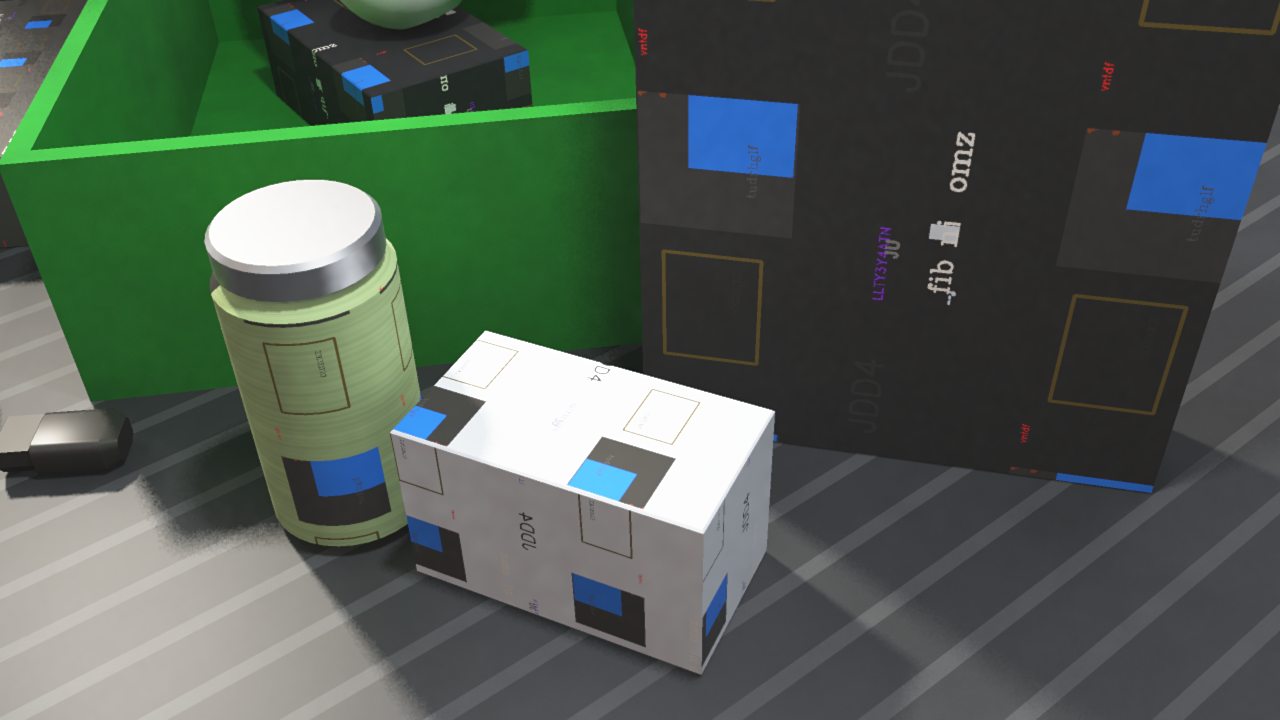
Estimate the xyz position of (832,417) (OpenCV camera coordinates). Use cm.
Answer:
(7.9, 2.4, 49.8)

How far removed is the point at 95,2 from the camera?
0.60 meters

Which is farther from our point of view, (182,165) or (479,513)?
(182,165)

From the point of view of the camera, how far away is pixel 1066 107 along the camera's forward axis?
0.40m

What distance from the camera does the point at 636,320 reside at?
562mm

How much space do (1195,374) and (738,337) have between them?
0.714 feet

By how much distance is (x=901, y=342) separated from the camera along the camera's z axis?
0.47 metres

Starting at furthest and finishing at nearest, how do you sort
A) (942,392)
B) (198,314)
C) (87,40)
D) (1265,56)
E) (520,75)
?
(520,75) → (87,40) → (198,314) → (942,392) → (1265,56)

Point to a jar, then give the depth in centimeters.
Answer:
(317,352), 40.8 centimeters

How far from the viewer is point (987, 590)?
0.45 m

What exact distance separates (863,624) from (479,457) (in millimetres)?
151

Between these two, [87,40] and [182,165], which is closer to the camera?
[182,165]

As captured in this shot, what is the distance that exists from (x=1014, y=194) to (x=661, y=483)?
6.22 inches

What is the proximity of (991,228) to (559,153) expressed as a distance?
179mm

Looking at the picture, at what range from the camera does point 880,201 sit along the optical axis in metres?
0.43

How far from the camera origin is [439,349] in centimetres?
55.6

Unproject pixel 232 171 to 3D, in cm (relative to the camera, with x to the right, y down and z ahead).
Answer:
(-16.3, -7.6, 48.7)

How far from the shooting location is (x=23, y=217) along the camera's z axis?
0.49m
